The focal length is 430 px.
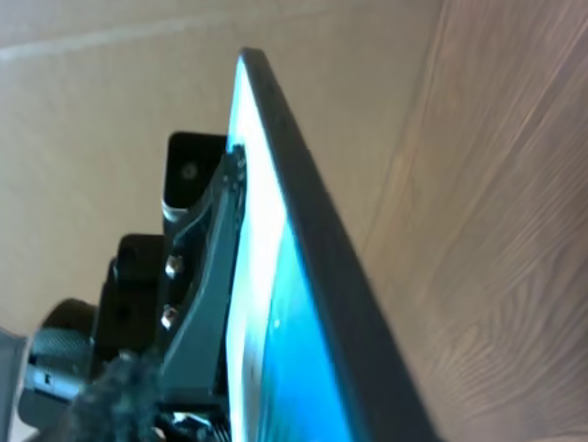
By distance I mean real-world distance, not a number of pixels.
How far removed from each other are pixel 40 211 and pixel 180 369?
0.568m

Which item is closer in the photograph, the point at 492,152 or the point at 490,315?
the point at 492,152

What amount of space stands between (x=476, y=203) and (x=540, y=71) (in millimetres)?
156

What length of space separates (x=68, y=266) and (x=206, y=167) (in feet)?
2.085

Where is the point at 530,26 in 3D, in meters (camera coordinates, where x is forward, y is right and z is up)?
(0.351, 0.180, 0.150)

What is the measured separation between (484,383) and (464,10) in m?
0.411

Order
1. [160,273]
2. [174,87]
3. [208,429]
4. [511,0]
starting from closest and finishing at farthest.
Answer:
[160,273] → [208,429] → [511,0] → [174,87]

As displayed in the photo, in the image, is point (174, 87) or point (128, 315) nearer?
point (128, 315)

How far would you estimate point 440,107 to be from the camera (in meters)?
0.497

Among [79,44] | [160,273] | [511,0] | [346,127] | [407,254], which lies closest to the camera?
[160,273]

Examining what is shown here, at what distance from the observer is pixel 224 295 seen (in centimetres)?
12.8

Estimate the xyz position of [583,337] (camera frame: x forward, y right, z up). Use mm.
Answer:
(370, 228, -92)

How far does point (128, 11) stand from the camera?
1.242 ft

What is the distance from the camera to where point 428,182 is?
1.842 feet

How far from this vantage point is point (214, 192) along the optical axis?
0.129m

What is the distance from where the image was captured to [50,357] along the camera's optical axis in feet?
0.697

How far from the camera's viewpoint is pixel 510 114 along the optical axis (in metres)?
0.393

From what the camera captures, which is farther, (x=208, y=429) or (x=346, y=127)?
(x=346, y=127)

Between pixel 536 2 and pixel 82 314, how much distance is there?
38.4cm

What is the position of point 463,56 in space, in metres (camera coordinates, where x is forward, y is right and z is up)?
(0.438, 0.163, 0.160)

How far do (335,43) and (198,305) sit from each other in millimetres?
402

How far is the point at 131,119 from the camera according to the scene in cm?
48.6

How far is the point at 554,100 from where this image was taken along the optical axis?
0.345 metres
